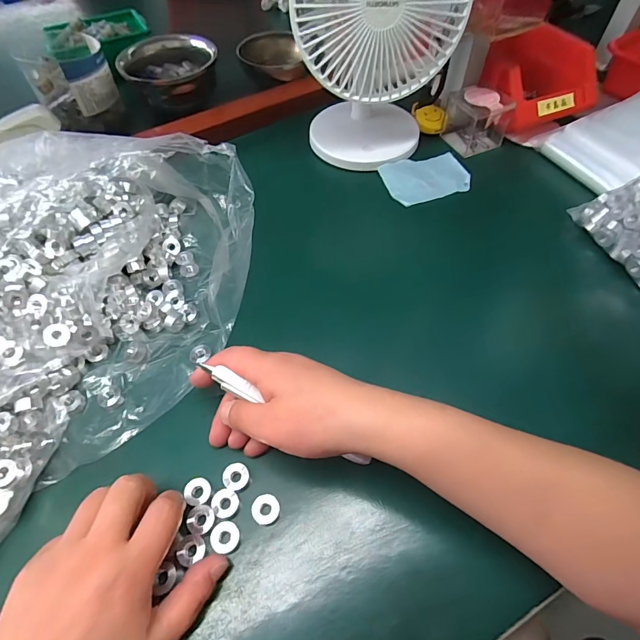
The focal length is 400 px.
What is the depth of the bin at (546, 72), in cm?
49.0
